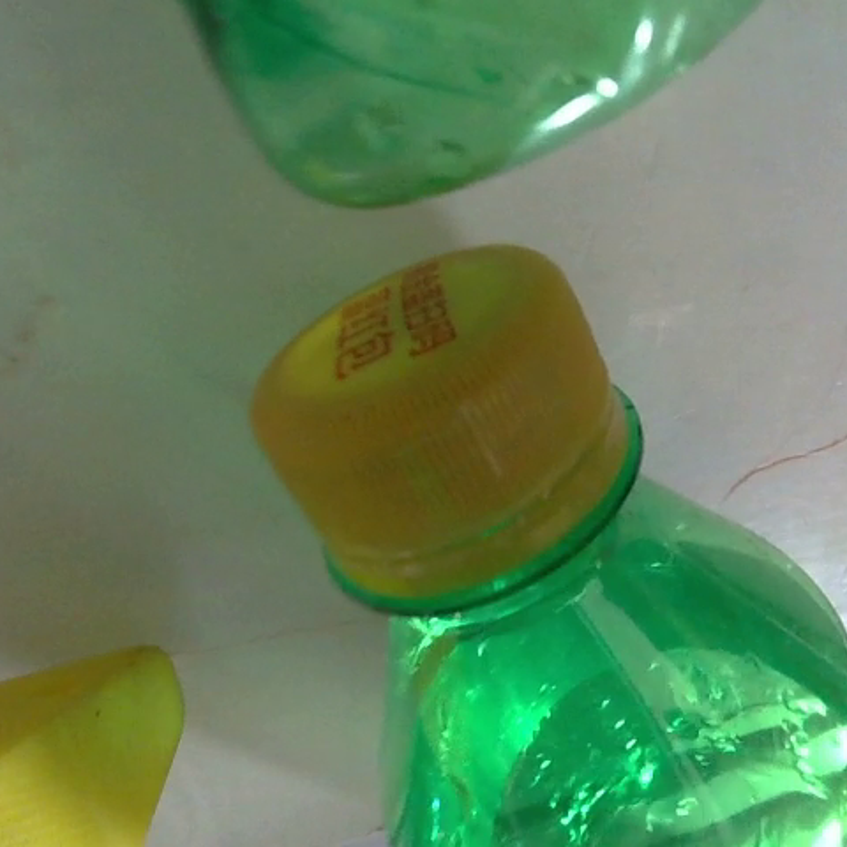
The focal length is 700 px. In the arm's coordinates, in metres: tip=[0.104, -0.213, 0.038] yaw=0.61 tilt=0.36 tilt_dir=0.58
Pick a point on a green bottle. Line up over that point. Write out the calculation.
Green bottle: pixel (376, 101)
Going straight down, the gripper lands at: (475, 581)
Error right in the image ≈ -0.010 m
Error up in the image ≈ 0.071 m
Image right, in the arm's axes = (cos(yaw), sin(yaw)) = (cos(0.61), sin(0.61)) = (0.820, 0.573)
Image up, in the arm's axes = (-sin(yaw), cos(yaw)) = (-0.573, 0.820)
Move = error right · image right + error up · image up = -0.010 · (0.820, 0.573) + 0.071 · (-0.573, 0.820) = (-0.049, 0.052) m
Goal = tip + move = (0.104, -0.213) + (-0.049, 0.052) = (0.055, -0.161) m
Distance to move = √((-0.049)² + 0.052²) = 0.071 m
Lined up before the move (within 0.02 m)? 0.071 ≥ 0.02, so no
